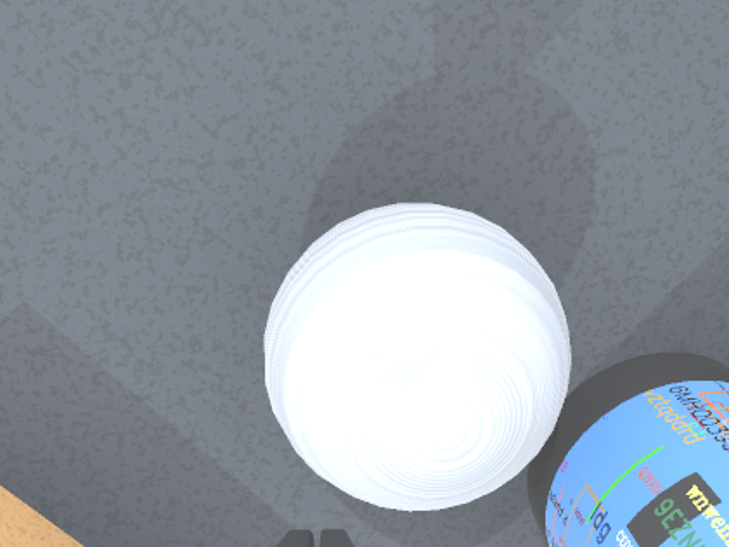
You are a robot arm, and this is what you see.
Question: camera to the ball at 416,357 distance pls
Answer: 5.3 inches

Question: Which is at a greater distance from the camera, point 193,333 or point 438,480?
Answer: point 193,333

Question: depth from camera for point 369,378
Answer: 5.3 inches

